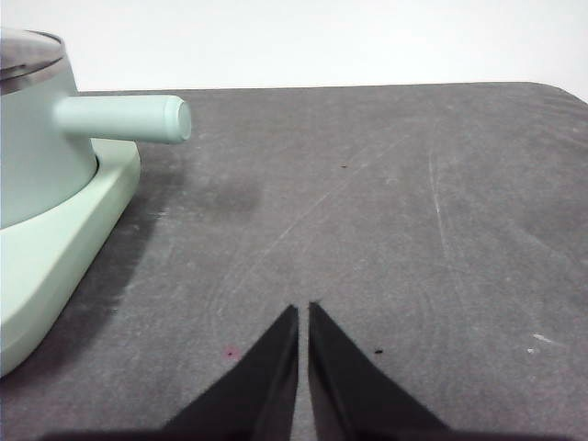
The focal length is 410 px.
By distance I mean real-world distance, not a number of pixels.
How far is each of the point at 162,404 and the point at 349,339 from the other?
167mm

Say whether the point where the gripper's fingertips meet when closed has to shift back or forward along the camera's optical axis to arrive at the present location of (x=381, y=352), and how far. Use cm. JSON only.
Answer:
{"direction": "forward", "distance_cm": 12.7}

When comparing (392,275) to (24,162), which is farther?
(392,275)

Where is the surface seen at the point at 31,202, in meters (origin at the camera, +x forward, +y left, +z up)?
(0.270, 0.175, 0.011)

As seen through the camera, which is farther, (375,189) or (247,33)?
(247,33)

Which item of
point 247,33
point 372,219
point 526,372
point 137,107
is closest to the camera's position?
point 526,372

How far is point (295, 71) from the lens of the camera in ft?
2.209

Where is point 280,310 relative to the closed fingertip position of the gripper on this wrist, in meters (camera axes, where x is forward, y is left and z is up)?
(0.156, 0.015, -0.032)

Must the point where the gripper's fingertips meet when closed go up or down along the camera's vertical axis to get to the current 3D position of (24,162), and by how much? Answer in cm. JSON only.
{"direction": "up", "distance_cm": 6.5}

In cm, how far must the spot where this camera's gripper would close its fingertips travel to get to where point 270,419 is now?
4.7

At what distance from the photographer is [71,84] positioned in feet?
0.939

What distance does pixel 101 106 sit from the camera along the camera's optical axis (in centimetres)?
27.0

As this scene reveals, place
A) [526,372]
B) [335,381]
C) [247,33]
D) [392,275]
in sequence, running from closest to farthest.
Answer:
[335,381]
[526,372]
[392,275]
[247,33]

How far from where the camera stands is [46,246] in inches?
9.79

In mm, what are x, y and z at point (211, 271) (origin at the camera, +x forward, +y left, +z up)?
(312, 67, -39)

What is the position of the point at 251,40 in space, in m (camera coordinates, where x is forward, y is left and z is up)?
(0.648, 0.078, 0.278)

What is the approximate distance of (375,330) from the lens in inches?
10.42

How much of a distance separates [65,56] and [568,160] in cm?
49.1

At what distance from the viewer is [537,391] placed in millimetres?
229

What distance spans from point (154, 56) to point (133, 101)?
1.470 ft

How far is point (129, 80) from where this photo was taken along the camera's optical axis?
68.0cm

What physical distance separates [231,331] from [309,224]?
0.128m

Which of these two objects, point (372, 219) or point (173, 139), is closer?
point (173, 139)

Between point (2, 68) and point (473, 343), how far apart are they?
1.056 feet

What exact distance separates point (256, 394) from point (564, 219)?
379 millimetres

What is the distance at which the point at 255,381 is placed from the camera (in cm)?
8.0

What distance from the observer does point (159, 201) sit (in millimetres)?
393
